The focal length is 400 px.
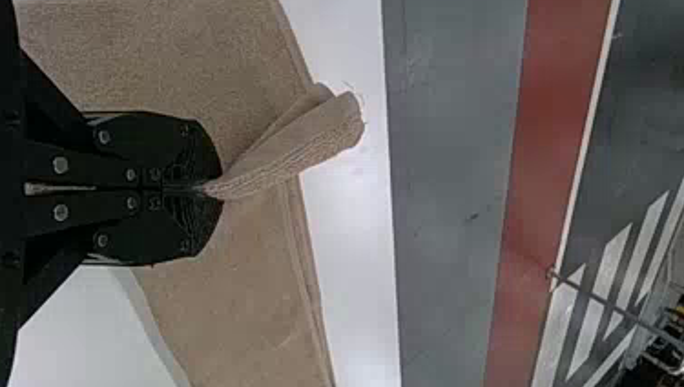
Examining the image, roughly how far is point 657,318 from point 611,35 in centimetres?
653.5

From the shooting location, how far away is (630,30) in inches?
97.80

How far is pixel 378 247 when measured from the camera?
545 millimetres

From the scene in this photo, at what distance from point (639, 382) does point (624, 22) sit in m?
6.62

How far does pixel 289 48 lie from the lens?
368 millimetres

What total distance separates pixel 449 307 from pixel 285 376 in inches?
81.97

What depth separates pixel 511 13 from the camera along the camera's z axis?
173.4cm

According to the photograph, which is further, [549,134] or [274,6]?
[549,134]

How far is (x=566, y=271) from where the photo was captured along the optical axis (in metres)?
3.45

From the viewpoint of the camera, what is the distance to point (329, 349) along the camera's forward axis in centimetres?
55.8

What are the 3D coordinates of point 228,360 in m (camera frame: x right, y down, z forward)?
(-0.126, 0.186, 0.445)

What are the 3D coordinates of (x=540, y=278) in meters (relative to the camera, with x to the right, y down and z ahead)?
(1.614, 0.689, 3.147)

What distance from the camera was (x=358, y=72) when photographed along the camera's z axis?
419 millimetres

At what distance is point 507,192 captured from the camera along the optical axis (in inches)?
91.01

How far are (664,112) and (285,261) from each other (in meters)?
4.36

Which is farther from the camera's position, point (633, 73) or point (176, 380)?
point (633, 73)

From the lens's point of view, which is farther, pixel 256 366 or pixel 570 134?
pixel 570 134
